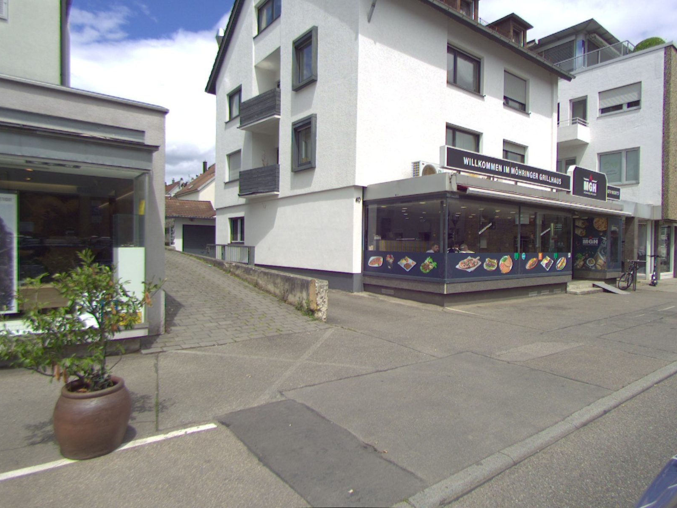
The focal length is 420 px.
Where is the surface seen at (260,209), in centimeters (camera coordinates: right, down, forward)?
(-310, -168, 1674)

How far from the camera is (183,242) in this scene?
87.7ft

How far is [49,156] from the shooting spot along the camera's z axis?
15.2 feet

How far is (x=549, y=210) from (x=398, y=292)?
18.3 ft

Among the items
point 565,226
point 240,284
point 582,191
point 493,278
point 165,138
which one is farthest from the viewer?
point 565,226

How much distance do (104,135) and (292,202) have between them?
923cm

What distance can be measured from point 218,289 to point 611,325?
7885mm

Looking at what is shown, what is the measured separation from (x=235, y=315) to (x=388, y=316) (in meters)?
3.06

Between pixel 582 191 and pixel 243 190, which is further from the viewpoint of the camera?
pixel 243 190

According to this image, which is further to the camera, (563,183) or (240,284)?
(563,183)

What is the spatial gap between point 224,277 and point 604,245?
13.9 metres

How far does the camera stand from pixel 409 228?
2268 cm

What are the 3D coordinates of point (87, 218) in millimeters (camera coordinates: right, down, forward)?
(-6153, -846, 10429)

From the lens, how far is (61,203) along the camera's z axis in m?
10.1

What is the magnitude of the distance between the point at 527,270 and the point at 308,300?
289 inches

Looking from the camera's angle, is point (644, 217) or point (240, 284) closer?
point (240, 284)

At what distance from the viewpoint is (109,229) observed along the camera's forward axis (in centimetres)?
2182

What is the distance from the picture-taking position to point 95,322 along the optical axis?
17.0 feet

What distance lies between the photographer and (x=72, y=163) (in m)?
4.79

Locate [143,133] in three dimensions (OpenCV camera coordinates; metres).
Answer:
(-2.70, -1.60, 5.87)

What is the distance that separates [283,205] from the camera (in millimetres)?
15260

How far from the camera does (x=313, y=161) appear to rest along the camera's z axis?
43.7ft

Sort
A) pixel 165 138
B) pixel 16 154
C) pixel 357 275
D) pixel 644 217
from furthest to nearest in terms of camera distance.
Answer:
pixel 644 217
pixel 357 275
pixel 165 138
pixel 16 154
